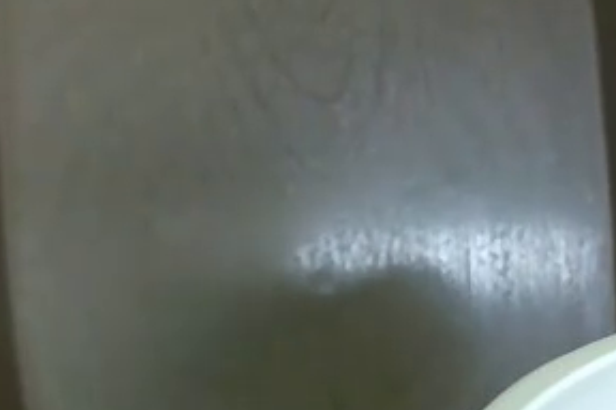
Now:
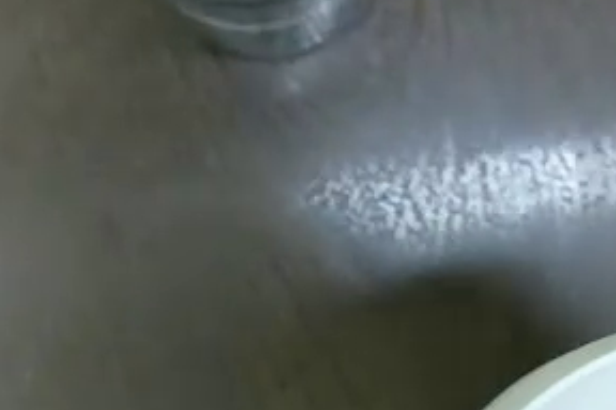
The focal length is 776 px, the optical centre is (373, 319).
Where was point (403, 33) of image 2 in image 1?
[367, 107]
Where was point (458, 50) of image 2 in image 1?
[407, 122]
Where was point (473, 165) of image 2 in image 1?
[413, 206]
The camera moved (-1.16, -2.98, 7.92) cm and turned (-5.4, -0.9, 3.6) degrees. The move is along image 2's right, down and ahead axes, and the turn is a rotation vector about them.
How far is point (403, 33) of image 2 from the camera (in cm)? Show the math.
In image 1: (367, 107)
Lens distortion: too large to triangulate
Depth ~ 20.5 cm
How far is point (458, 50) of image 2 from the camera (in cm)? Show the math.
In image 1: (407, 122)
Lens distortion: too large to triangulate
Depth ~ 20.8 cm
